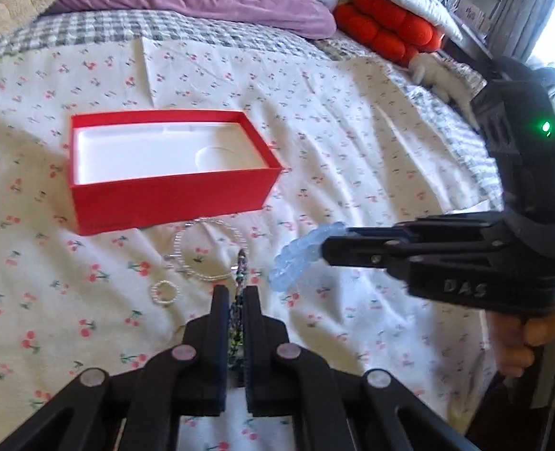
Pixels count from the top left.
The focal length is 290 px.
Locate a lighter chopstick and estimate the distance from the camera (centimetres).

I'd need a view that shows the lighter chopstick, and this one doesn't.

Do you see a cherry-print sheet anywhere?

Yes.

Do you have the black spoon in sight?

No.

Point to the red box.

(170, 198)

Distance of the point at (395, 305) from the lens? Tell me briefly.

Roughly 28.7 centimeters.

